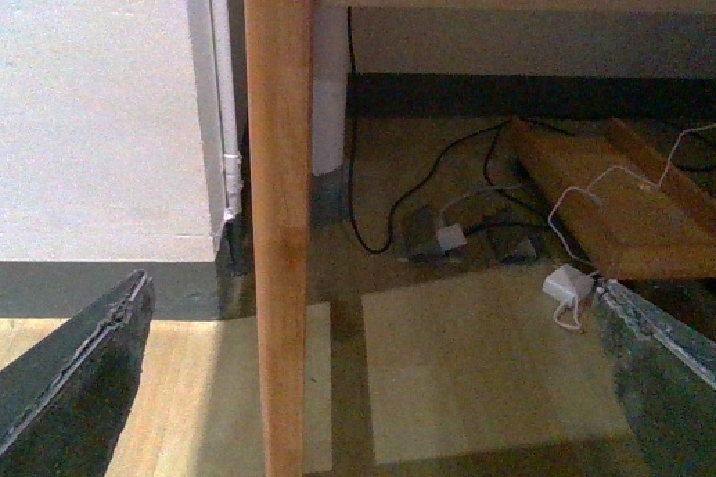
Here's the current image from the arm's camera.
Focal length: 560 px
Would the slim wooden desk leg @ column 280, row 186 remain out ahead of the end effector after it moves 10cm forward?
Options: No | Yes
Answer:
Yes
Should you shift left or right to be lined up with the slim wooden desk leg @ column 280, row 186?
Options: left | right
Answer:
left
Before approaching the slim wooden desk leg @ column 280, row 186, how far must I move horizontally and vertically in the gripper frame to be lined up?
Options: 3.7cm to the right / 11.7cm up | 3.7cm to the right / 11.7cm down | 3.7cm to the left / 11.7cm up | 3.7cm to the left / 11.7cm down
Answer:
3.7cm to the left / 11.7cm down
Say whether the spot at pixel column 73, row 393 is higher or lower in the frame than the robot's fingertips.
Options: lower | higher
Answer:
lower
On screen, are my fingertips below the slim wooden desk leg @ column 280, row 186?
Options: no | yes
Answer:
yes
